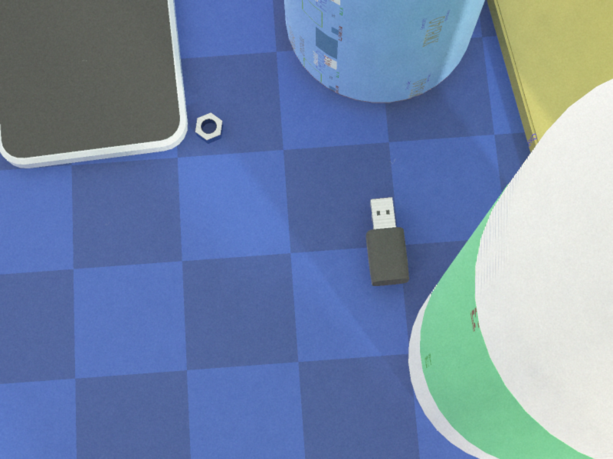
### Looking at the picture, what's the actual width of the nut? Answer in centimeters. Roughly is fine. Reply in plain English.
About 1 centimetre across.

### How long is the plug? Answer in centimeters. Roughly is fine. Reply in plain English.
Roughly 3 centimetres at its longest.

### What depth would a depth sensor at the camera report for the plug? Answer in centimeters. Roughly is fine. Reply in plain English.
It's roughly 35 centimetres from the lens.

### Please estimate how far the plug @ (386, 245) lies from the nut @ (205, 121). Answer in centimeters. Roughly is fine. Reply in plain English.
Around 9 centimetres, point to point.

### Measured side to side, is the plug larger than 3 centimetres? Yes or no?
No.

